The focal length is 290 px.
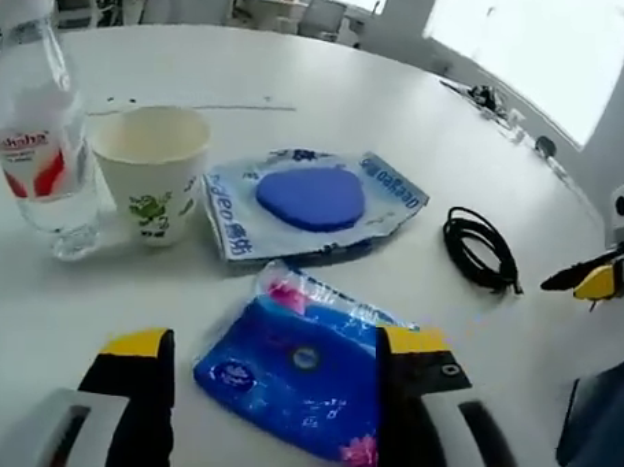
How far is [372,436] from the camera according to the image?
13.8 centimetres

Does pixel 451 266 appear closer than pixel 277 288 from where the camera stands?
No

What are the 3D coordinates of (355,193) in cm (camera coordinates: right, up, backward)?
(4.3, 3.8, -27.6)

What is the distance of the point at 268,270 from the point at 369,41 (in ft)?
5.059

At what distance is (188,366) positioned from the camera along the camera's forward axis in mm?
143

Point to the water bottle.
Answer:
(37, 125)

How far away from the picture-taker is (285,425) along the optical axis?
132 mm

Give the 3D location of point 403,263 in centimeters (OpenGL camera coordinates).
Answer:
(8.3, -2.8, -25.3)

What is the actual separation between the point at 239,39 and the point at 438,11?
236.0cm

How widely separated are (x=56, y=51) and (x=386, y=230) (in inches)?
10.43

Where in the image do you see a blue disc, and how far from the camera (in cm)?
(310, 197), 25.0 cm

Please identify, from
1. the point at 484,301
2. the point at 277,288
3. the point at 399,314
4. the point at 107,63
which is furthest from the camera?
the point at 107,63

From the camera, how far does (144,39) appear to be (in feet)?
1.574

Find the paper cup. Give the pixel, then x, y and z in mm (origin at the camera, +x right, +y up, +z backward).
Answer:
(154, 170), at (-80, 31, -129)

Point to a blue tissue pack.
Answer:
[301,374]

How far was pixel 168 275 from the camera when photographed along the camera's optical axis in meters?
0.175

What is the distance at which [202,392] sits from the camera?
0.136 m

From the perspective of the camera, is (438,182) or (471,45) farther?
(471,45)

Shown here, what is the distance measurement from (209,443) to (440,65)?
9.033 ft

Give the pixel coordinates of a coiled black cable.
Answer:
(479, 248)

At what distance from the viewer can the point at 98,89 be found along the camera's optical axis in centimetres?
29.0

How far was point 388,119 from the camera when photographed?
1.586 feet
